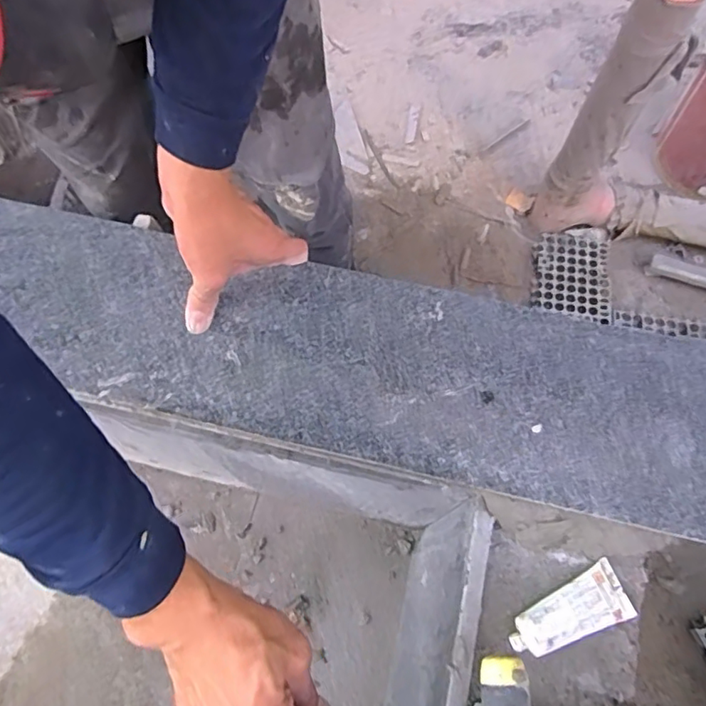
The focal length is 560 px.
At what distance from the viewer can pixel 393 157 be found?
1.371 metres

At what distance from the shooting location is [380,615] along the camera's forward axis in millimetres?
790

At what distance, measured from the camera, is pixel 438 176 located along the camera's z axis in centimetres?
136.2

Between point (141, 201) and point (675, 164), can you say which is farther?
point (675, 164)

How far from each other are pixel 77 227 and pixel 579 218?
1078mm

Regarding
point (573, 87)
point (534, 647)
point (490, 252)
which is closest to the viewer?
point (534, 647)

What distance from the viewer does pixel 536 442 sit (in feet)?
1.534

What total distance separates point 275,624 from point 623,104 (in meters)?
0.982

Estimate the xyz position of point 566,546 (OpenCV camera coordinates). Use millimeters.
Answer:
(173, 157, 455)

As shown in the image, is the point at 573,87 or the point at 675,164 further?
the point at 573,87

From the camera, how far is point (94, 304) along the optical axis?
520 mm

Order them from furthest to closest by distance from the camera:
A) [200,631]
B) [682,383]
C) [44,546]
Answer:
[682,383] → [200,631] → [44,546]

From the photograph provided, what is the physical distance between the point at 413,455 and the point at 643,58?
811 mm

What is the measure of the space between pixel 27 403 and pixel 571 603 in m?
0.399

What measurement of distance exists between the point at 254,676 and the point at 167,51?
0.398 metres

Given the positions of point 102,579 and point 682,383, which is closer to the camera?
point 102,579

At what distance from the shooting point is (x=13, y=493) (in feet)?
0.908

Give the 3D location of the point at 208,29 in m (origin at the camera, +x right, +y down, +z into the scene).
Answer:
(-0.091, -0.204, 0.354)

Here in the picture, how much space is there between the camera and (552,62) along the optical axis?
1542 mm

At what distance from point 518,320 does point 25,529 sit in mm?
408

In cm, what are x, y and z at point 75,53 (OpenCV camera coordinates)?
(-10.7, -11.6, 21.7)

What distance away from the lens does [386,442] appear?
465 millimetres

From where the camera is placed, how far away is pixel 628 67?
912 millimetres
